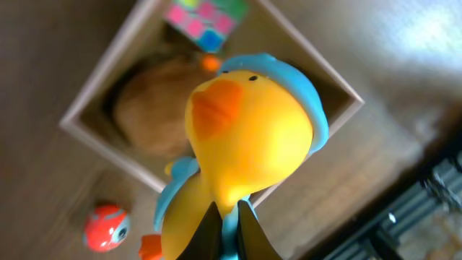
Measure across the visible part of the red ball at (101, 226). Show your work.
Actual size ~ 5.6 cm
Edge pixels: (87, 219), (124, 238)
Size in pixels = sqrt((124 - 87)**2 + (238 - 219)**2) = 42 px
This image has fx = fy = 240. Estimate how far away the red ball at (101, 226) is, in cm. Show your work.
Distance from the camera = focal length * actual size / size in pixels = 240 * 5.6 / 42 = 32.0 cm
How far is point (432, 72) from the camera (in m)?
0.296
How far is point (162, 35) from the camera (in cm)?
25.8
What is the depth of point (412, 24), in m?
0.278
